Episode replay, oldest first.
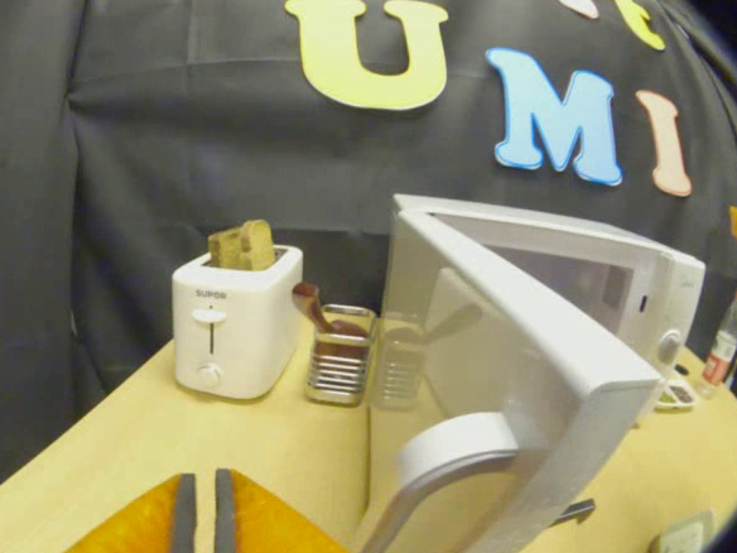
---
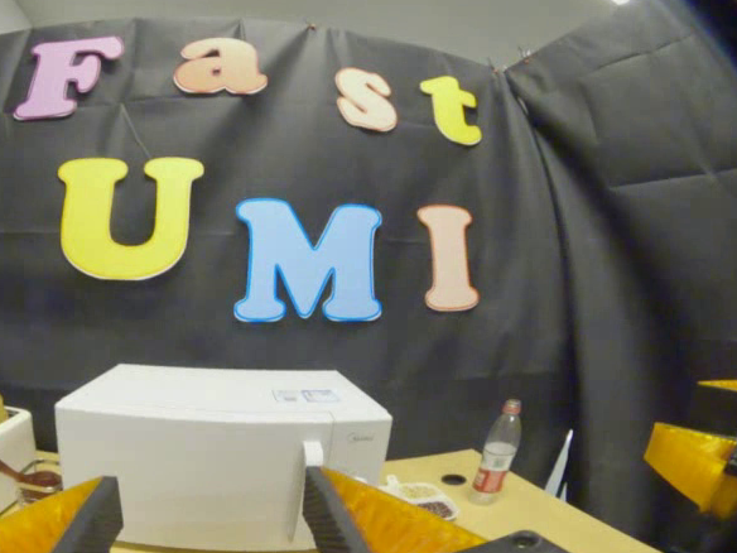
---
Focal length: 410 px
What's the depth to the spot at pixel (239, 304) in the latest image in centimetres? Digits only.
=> 88.6
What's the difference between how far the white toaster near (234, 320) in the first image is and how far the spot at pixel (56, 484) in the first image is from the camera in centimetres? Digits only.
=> 20.0
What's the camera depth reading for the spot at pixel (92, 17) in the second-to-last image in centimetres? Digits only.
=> 59.6
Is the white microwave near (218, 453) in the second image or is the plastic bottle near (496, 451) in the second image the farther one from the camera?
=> plastic bottle
